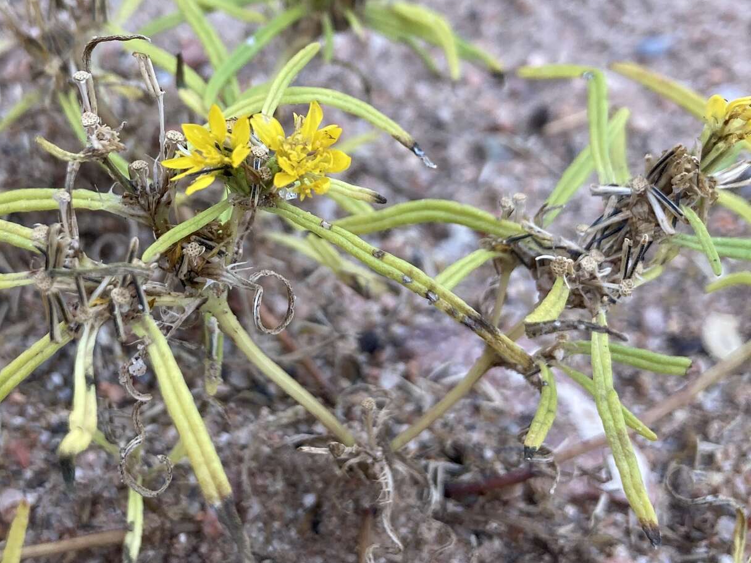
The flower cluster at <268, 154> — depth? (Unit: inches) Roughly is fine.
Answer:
Approximately 4 inches.
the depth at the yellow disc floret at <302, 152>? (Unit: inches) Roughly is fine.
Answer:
Approximately 4 inches.
